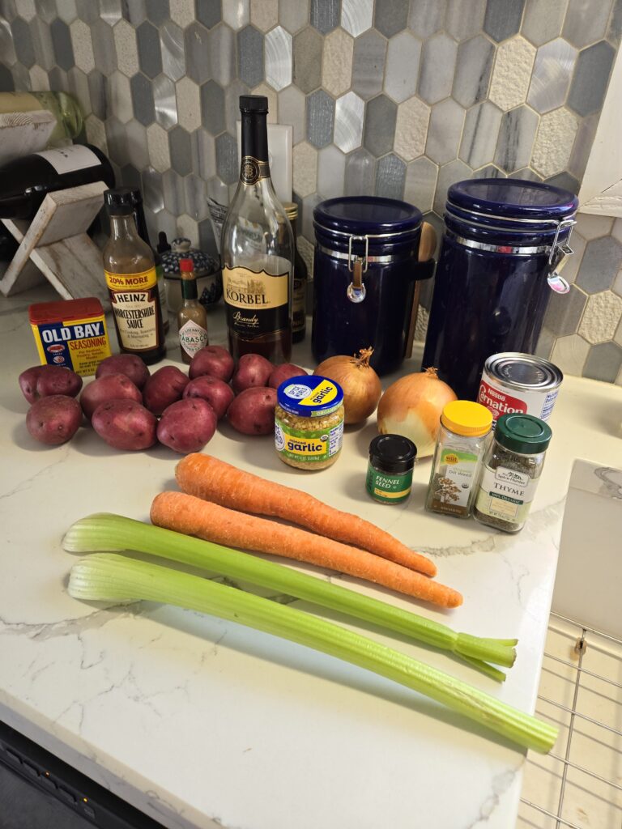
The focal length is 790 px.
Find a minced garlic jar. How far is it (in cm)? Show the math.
Location: (308, 422)
Edges: (308, 469), (310, 376)
Apparent span = sqrt((310 - 308)^2 + (469 - 376)^2) = 93 px
True span: about 8.0 cm
Distance from the camera = focal length * true span / apparent span = 790 * 8.0 / 93 = 68.0 cm
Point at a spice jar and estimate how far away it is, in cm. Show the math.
Location: (512, 472)
Edges: (495, 527), (528, 414)
Apparent span = sqrt((528 - 495)^2 + (527 - 414)^2) = 118 px
True span: about 9.1 cm
Distance from the camera = focal length * true span / apparent span = 790 * 9.1 / 118 = 60.9 cm
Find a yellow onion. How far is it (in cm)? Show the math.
Location: (415, 409)
Edges: (404, 436), (430, 368)
Apparent span = sqrt((430 - 404)^2 + (436 - 368)^2) = 73 px
True span: about 6.5 cm
Distance from the camera = focal length * true span / apparent span = 790 * 6.5 / 73 = 70.3 cm
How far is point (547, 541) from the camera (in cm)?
63.8
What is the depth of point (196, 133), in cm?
91.0
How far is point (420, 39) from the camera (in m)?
0.752
